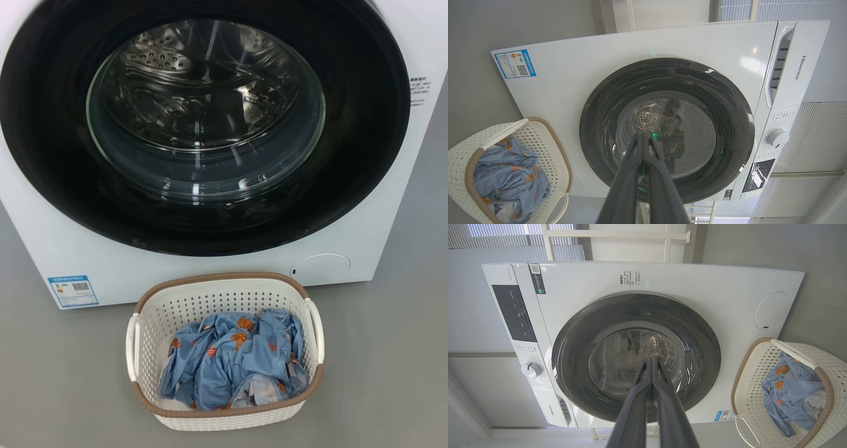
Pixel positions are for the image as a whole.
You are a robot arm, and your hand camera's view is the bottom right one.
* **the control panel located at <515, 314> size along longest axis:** 14.6 centimetres.
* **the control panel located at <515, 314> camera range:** 37.7 centimetres.
